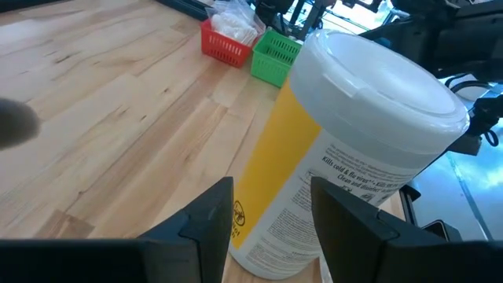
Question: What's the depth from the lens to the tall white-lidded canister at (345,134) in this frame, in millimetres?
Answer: 135

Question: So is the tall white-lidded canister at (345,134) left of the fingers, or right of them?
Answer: right

